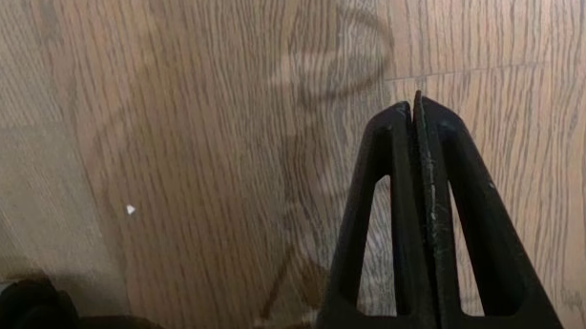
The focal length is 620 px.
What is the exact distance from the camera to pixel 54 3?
0.46 meters

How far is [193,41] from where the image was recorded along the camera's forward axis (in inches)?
18.24

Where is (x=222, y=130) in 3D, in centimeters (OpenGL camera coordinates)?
(-5.5, 2.9, -49.1)

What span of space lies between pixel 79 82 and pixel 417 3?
0.859 feet

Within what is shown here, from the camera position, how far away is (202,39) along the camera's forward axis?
0.46 metres

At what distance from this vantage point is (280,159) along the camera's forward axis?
0.50 meters

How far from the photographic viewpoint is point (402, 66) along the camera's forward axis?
45.4cm

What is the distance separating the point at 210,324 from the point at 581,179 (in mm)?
348

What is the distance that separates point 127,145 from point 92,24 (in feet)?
0.32

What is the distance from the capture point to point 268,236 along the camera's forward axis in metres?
0.53

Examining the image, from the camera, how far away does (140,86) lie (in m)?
0.48

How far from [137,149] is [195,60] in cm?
9.0

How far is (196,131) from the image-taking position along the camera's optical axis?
1.619 ft

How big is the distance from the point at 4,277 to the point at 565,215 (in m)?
0.49

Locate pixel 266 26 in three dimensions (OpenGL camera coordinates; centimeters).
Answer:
(-1.9, 10.3, -45.2)

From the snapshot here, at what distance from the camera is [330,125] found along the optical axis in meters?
0.48

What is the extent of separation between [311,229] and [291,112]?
0.10 meters

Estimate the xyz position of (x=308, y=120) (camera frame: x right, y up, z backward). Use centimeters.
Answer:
(1.2, 3.6, -48.0)
